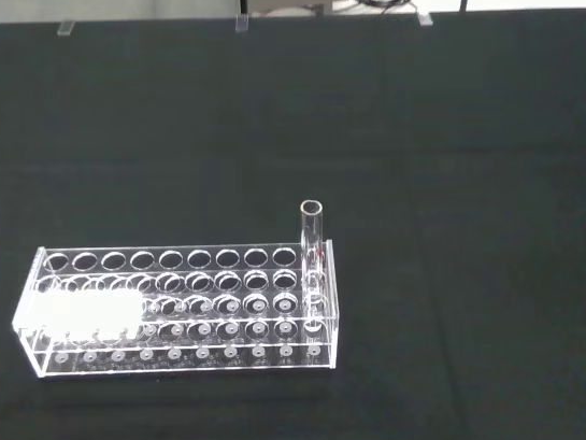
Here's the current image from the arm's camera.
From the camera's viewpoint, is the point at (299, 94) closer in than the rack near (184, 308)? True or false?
False.
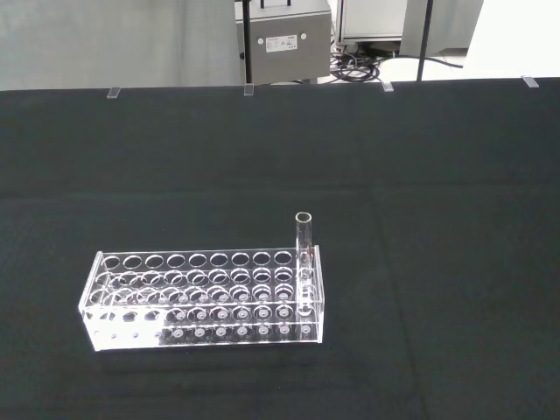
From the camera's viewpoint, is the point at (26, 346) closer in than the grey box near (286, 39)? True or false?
True.
